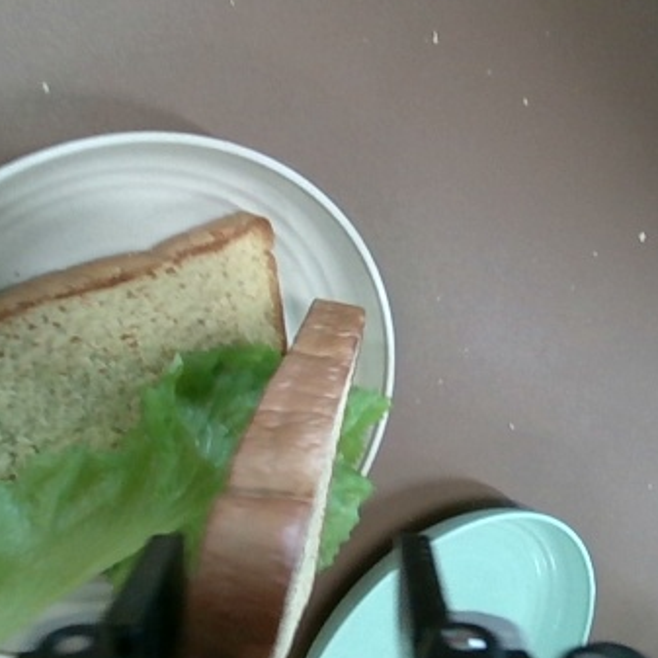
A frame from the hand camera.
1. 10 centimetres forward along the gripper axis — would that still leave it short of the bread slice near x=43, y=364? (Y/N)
N
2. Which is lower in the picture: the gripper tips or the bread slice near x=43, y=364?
the gripper tips
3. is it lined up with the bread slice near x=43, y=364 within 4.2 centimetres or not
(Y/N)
N
